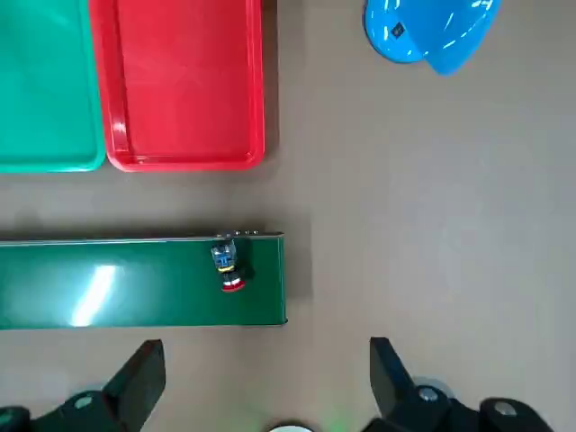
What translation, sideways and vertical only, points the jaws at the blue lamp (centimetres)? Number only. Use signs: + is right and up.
[13, 19]
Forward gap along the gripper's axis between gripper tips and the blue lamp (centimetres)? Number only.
15
